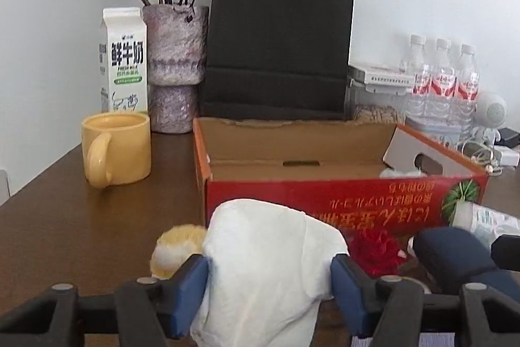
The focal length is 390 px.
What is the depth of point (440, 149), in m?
0.506
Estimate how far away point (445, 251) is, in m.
0.303
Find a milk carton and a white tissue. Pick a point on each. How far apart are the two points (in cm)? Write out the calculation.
Milk carton: pixel (123, 74), depth ~ 61.6 cm
White tissue: pixel (268, 252), depth ~ 14.2 cm
Offset in the image plane ~ 31.3 cm
Depth offset = 61.6 - 14.2 = 47.4 cm
Straight-line distance = sqrt(offset in the image plane**2 + depth offset**2) = sqrt(31.3**2 + 47.4**2) = 56.8 cm
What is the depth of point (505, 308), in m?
0.079
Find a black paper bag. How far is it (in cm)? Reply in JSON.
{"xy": [279, 22], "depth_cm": 65.3}
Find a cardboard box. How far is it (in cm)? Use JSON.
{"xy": [320, 168], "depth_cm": 59.0}
